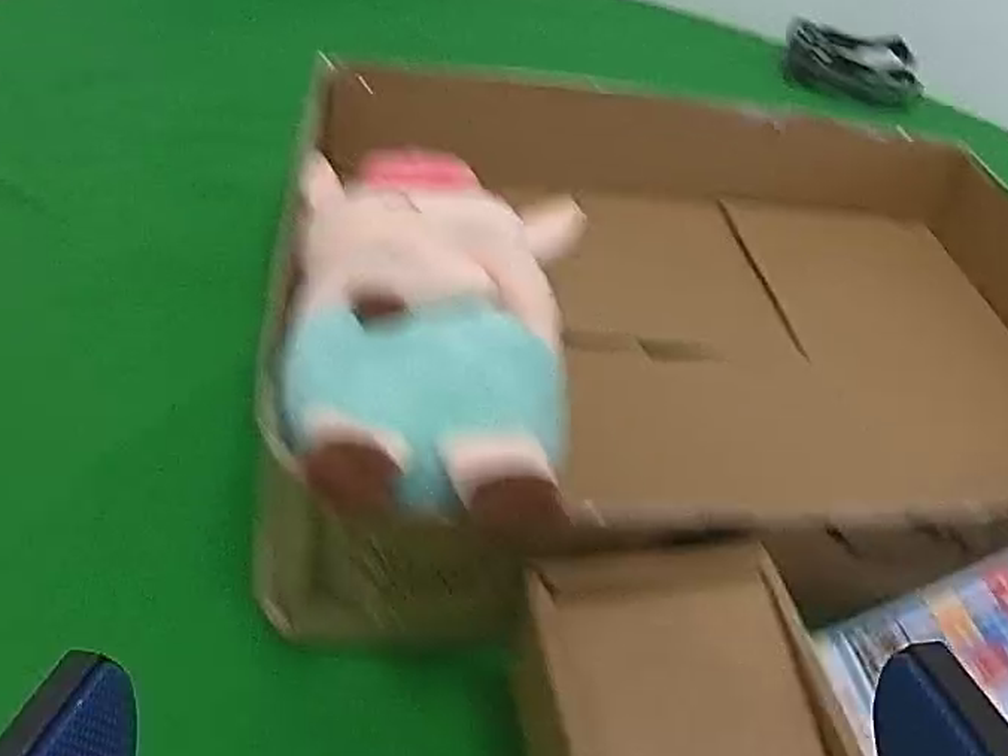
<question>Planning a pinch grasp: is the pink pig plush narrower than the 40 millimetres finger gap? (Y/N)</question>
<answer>N</answer>
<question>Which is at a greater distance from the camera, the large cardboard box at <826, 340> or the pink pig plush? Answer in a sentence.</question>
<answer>The large cardboard box sits farther back.</answer>
